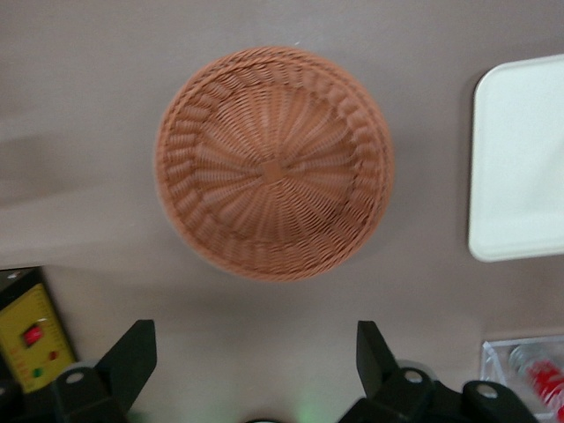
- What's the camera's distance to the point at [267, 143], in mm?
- Estimated at 443mm.
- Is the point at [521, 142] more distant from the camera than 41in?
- nope
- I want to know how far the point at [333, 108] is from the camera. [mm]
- Around 421mm.
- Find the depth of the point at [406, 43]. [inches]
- 16.1in from the camera.
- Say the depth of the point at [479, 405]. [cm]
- Looks like 9.0cm.
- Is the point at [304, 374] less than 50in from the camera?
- yep
